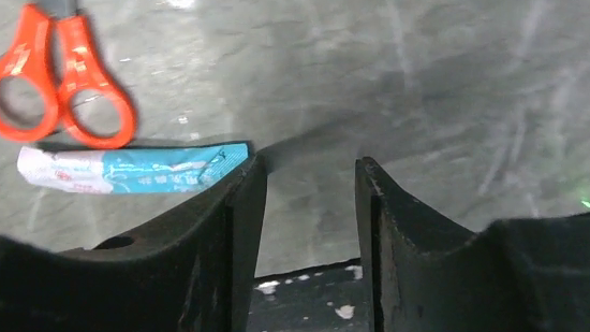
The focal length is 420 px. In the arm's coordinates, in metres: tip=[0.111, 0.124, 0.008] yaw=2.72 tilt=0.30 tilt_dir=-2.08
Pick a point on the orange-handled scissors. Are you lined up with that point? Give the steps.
Orange-handled scissors: pixel (26, 60)
Spot straight below the gripper: (317, 155)
Error right in the picture ≈ -0.086 m
Error up in the picture ≈ 0.040 m
Picture right, in the arm's axes = (cos(yaw), sin(yaw)) = (cos(2.72), sin(2.72)) = (-0.912, 0.409)
Picture up, in the arm's axes = (-sin(yaw), cos(yaw)) = (-0.409, -0.912)
Move = error right × picture right + error up × picture up = -0.086 × (-0.912, 0.409) + 0.040 × (-0.409, -0.912) = (0.062, -0.072) m
Target = tip + move = (0.111, 0.124) + (0.062, -0.072) = (0.173, 0.052) m
Distance to move = √(0.062² + (-0.072)²) = 0.095 m
Lined up (within 0.02 m)? 0.095 ≥ 0.02, so no
